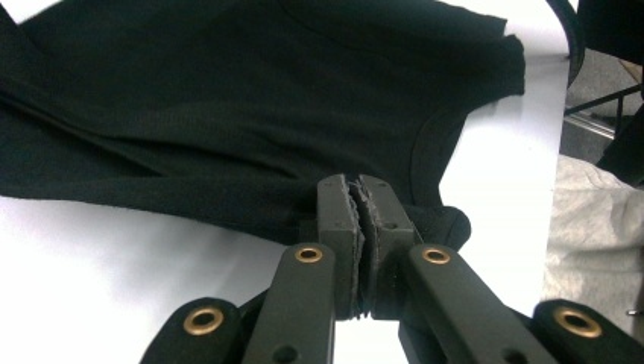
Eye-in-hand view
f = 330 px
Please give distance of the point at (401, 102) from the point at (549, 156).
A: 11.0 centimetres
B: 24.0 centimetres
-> A
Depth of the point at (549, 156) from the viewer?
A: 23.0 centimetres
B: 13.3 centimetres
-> A
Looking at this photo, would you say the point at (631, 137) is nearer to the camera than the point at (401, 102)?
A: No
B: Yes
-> A
